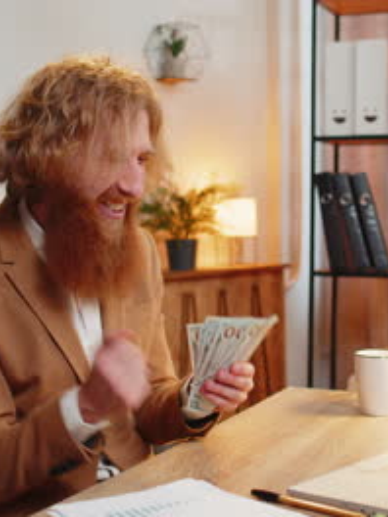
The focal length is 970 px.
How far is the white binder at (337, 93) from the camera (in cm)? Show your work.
Endpoints: (338, 41), (337, 135)
Actual size ≈ 37.7 cm
Size in the image = √((338 - 337)² + (135 - 41)²) = 94 px
Depth = focal length · actual size / size in the image = 970 · 37.7 / 94 = 389.0 cm
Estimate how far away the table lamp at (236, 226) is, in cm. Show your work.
Endpoints: (236, 196), (240, 264)
Actual size ≈ 29.0 cm
Size in the image = √((240 - 236)² + (264 - 196)²) = 68 px
Depth = focal length · actual size / size in the image = 970 · 29.0 / 68 = 413.7 cm
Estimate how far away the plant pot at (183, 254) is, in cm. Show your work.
Endpoints: (181, 238), (181, 271)
Actual size ≈ 12.6 cm
Size in the image = 271 - 238 = 33 px
Depth = focal length · actual size / size in the image = 970 · 12.6 / 33 = 370.4 cm
